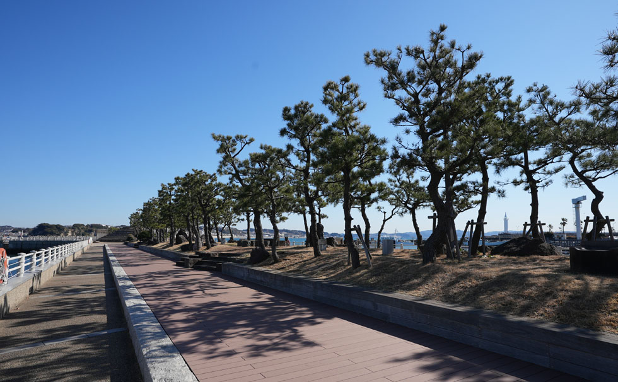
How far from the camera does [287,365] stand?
443 centimetres

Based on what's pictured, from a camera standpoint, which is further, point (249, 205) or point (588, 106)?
point (249, 205)

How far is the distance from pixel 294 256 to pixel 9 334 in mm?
9888

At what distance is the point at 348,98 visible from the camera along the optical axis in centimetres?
1271

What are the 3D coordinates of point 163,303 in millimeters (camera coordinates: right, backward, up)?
(-3416, -8477, -2645)

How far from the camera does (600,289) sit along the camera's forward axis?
555 cm

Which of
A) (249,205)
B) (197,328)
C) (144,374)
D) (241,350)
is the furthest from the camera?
(249,205)

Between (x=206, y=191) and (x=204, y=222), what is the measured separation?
2.80 meters

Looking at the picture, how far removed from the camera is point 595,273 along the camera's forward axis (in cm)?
664

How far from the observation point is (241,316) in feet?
23.4

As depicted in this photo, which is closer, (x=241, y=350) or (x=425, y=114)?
(x=241, y=350)

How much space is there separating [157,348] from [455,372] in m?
3.66

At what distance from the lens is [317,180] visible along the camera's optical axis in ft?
42.3

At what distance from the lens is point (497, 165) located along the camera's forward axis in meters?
13.2

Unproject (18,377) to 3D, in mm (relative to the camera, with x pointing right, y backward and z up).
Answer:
(-3642, -4523, -2345)

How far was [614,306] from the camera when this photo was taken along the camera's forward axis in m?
4.84

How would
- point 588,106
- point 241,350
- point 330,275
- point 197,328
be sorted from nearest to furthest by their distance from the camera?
1. point 241,350
2. point 197,328
3. point 588,106
4. point 330,275

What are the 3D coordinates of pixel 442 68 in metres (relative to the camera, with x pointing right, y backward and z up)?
(3.72, -10.05, 3.42)

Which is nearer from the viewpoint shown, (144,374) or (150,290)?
(144,374)

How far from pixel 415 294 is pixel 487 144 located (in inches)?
240

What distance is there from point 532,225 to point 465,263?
256 inches

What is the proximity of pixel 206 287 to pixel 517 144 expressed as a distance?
10.9 m

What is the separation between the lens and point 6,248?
71.7 m
